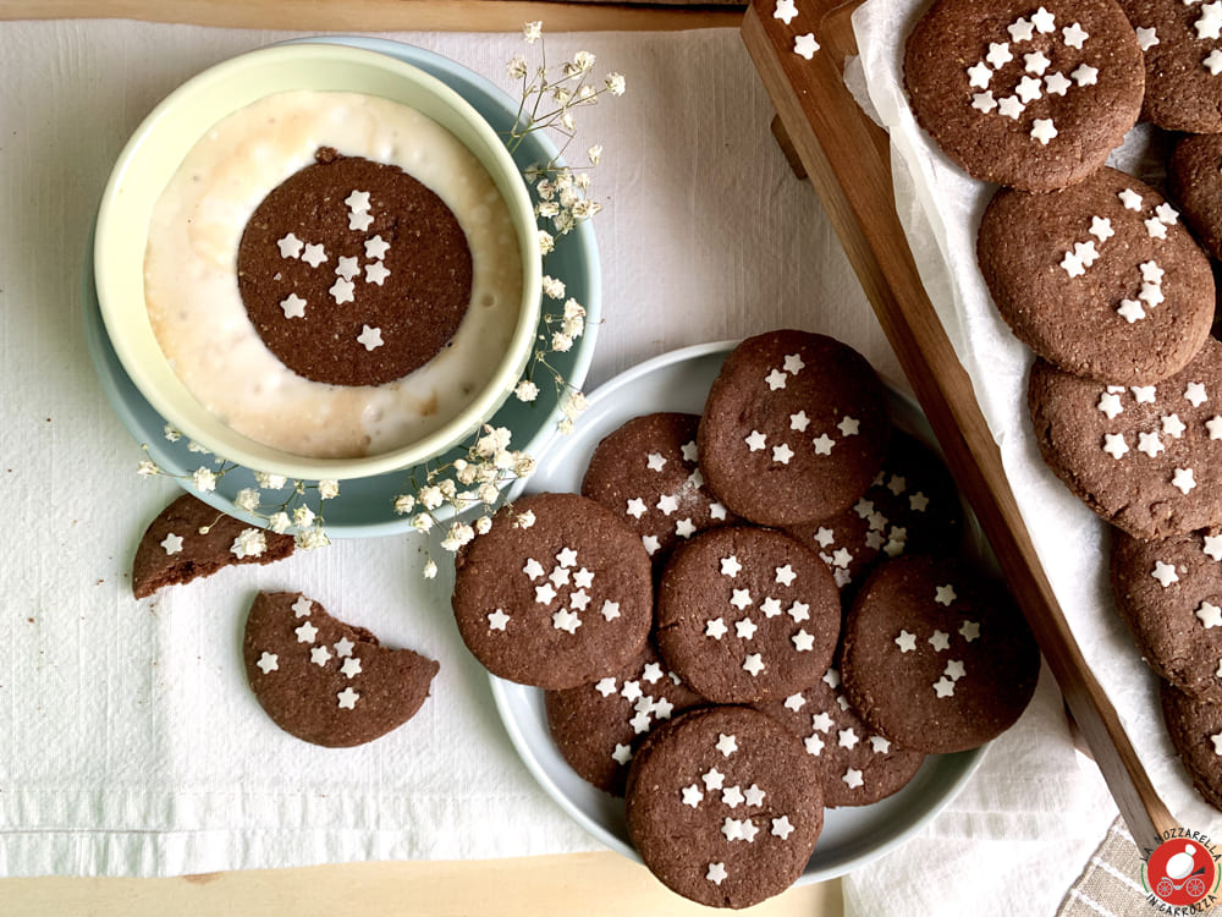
Prompt: Which one is less deep in the scene, the chocolate cookie seen at 354,272 or the light blue ceramic plate seen at 529,712?
Response: The chocolate cookie

Prompt: Report the depth value at the cookie on parchment paper seen at 1099,279. Measure in centimeters.
Response: 37.1 cm

Prompt: How far is the cookie on parchment paper seen at 1099,279 located from the light blue ceramic plate seen at 529,712 in centimeters?
Response: 21.7 cm

